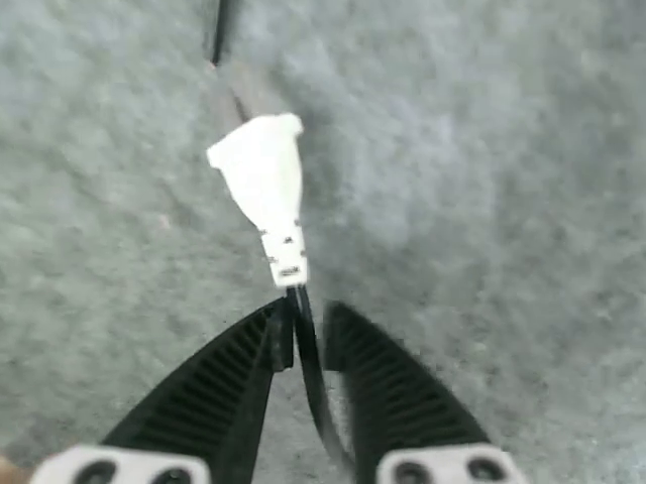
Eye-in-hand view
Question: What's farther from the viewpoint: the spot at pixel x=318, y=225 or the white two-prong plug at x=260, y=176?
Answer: The spot at pixel x=318, y=225.

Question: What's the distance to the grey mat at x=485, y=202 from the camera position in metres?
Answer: 0.133 m.

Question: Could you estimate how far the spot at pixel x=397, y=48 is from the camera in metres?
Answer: 0.115 m.

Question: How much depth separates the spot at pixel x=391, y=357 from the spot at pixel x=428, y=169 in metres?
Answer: 0.023 m.

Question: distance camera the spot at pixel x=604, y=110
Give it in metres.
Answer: 0.125 m.

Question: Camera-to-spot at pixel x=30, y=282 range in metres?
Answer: 0.132 m.

